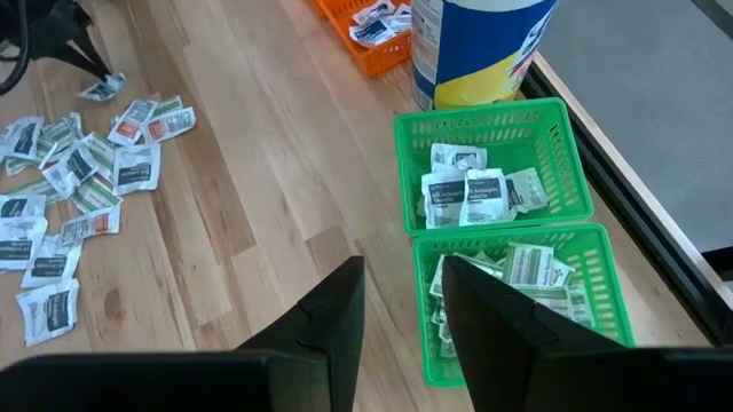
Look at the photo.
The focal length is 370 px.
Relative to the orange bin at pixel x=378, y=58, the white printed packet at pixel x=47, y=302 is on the left in the image.
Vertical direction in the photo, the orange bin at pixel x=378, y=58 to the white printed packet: down.
